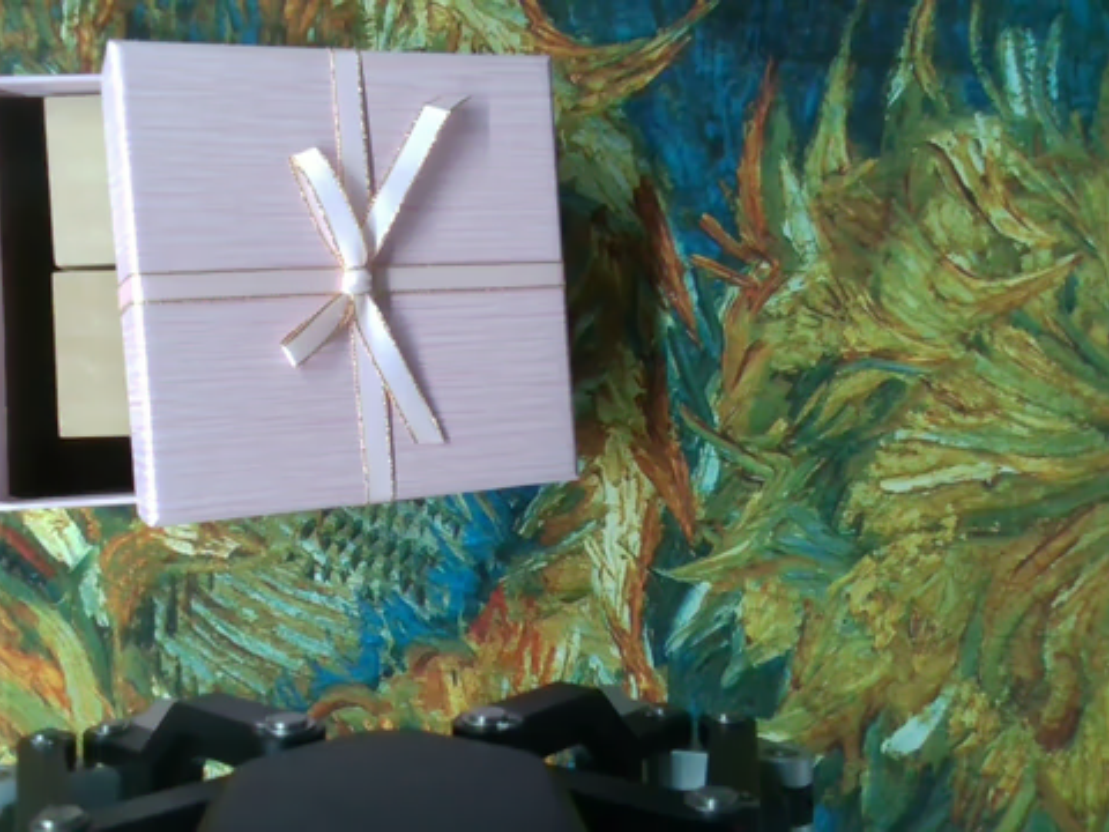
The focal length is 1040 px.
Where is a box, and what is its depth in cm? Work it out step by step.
Pixel: (269, 437)
Edge pixels: (256, 48), (284, 511)
Apparent span = √((284 − 256)² + (511 − 48)²) = 464 px
True span ≈ 14.8 cm
Depth = focal length × true span ÷ apparent span = 1040 × 14.8 ÷ 464 = 33.2 cm
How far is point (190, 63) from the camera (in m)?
0.326
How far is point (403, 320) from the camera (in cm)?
34.8
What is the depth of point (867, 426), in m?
0.426
